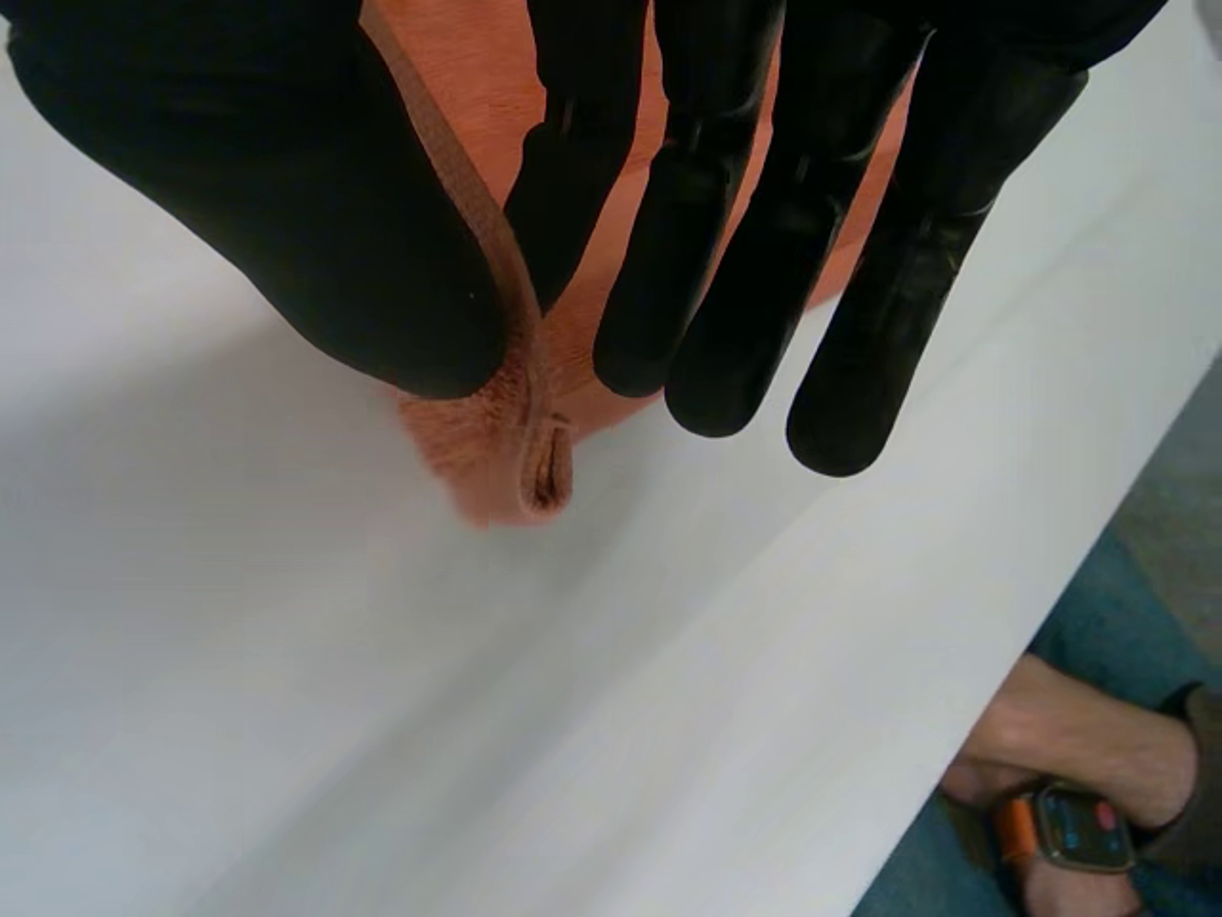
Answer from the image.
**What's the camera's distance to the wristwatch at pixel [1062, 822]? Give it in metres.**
0.39 metres or so.

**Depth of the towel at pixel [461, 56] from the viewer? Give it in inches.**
About 10 inches.

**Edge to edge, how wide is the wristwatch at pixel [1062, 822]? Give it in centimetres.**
Looks like 4 centimetres.

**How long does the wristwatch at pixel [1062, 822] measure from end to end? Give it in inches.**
Best guess, 3 inches.

